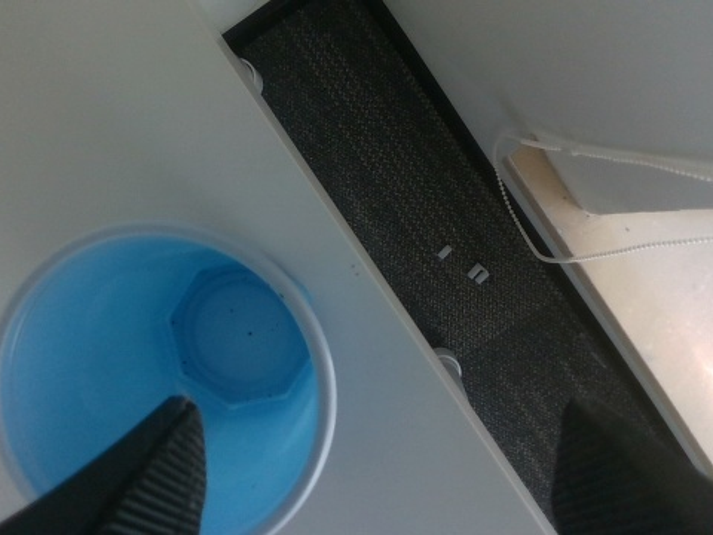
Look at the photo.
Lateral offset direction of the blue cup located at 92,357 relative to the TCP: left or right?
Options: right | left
left
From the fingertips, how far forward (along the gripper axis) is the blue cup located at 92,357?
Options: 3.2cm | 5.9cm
5.9cm
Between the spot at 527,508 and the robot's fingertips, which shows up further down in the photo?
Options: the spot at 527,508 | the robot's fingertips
the spot at 527,508
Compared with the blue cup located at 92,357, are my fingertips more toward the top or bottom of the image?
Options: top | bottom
bottom
